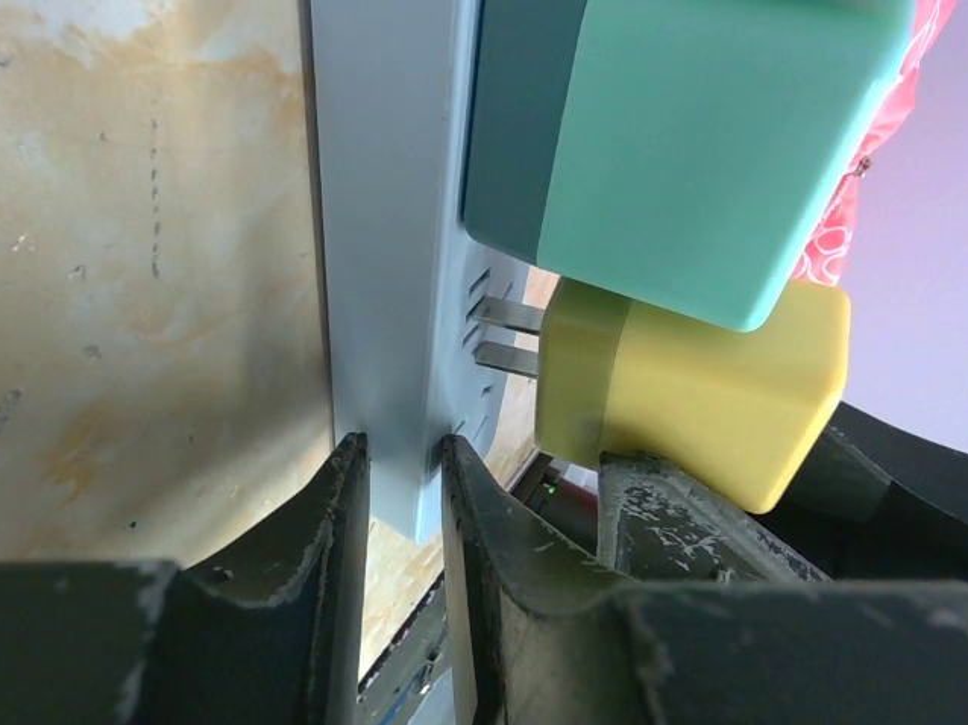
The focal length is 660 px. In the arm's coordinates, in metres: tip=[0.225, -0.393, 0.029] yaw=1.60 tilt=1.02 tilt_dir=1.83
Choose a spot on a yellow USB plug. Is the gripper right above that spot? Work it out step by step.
Yellow USB plug: at (675, 387)
Where the gripper would land: (403, 449)
Offset right in the image ≈ 0.001 m
Offset up in the image ≈ 0.041 m
Image right, in the arm's axes = (cos(yaw), sin(yaw)) = (cos(1.60), sin(1.60)) = (-0.029, 1.000)
Image up, in the arm's axes = (-sin(yaw), cos(yaw)) = (-1.000, -0.029)
Move = offset right × image right + offset up × image up = 0.001 × (-0.029, 1.000) + 0.041 × (-1.000, -0.029) = (-0.041, 0.000) m
Target = tip + move = (0.225, -0.393) + (-0.041, 0.000) = (0.184, -0.393) m
Distance to move = √((-0.041)² + 0.000²) = 0.041 m
Lined up (within 0.02 m)? 0.041 ≥ 0.02, so no
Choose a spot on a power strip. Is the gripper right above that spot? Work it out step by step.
Power strip: at (413, 273)
Where the gripper would land: (403, 449)
Offset right in the image ≈ -0.006 m
Offset up in the image ≈ 0.051 m
Image right, in the arm's axes = (cos(yaw), sin(yaw)) = (cos(1.60), sin(1.60)) = (-0.029, 1.000)
Image up, in the arm's axes = (-sin(yaw), cos(yaw)) = (-1.000, -0.029)
Move = offset right × image right + offset up × image up = -0.006 × (-0.029, 1.000) + 0.051 × (-1.000, -0.029) = (-0.051, -0.007) m
Target = tip + move = (0.225, -0.393) + (-0.051, -0.007) = (0.174, -0.400) m
Distance to move = √((-0.051)² + (-0.007)²) = 0.051 m
Lined up (within 0.02 m)? 0.051 ≥ 0.02, so no
